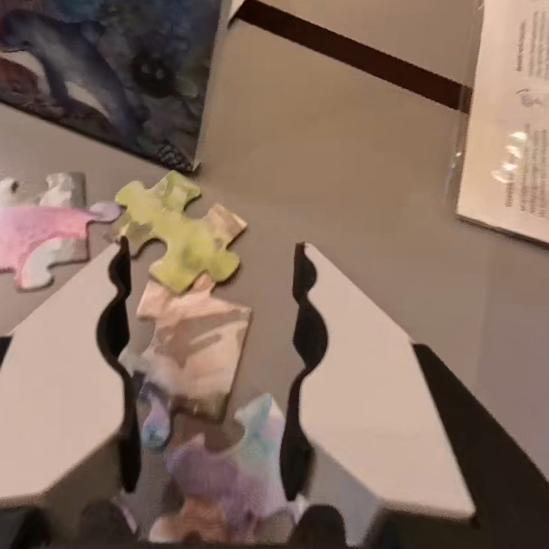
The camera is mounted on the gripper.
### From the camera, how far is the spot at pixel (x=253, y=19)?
25.3 cm from the camera.

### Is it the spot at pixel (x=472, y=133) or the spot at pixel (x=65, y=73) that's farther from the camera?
the spot at pixel (x=472, y=133)

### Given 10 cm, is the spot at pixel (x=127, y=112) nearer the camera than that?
No.

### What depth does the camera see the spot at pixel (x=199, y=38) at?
15.7 cm or so.

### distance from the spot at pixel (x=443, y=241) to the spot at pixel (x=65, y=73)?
Roughly 18.7 cm.

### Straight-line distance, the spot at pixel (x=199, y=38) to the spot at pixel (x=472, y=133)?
I get 15.6 cm.

